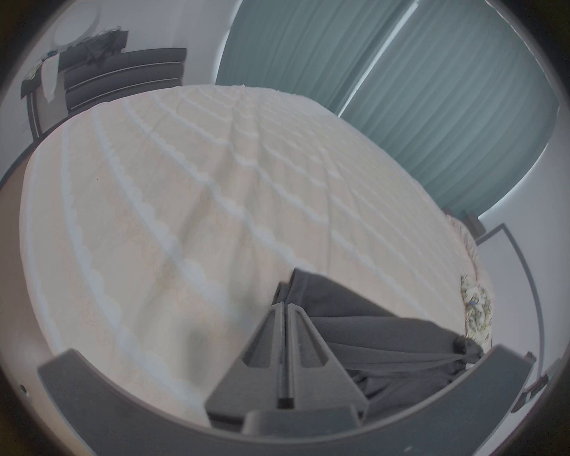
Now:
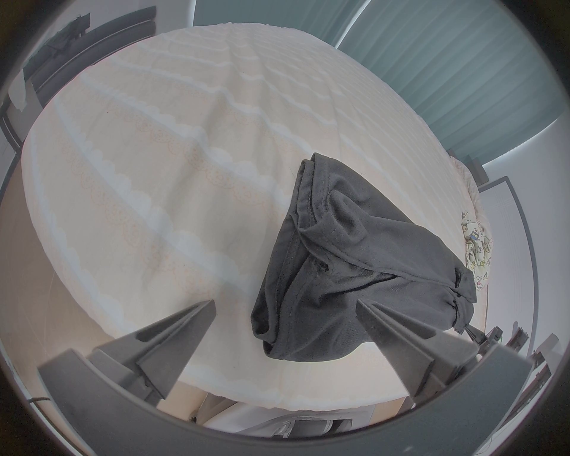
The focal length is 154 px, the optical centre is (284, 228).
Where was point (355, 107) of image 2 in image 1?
[351, 189]
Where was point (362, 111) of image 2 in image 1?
[358, 192]
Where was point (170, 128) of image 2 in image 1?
[148, 225]
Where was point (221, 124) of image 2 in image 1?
[201, 227]
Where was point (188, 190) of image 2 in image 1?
[156, 310]
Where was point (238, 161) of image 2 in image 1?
[211, 281]
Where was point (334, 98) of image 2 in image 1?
[329, 182]
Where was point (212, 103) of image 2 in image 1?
[196, 196]
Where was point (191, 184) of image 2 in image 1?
[159, 304]
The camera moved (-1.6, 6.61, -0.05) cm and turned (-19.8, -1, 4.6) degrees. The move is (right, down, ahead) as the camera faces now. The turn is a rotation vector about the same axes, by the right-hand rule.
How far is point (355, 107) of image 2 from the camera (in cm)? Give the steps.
Same point in image 1: (351, 189)
Lens distortion: too large to triangulate
Estimated depth ≈ 26.1 cm
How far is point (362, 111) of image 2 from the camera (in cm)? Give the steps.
Same point in image 1: (358, 192)
Lens distortion: too large to triangulate
Estimated depth ≈ 26.8 cm
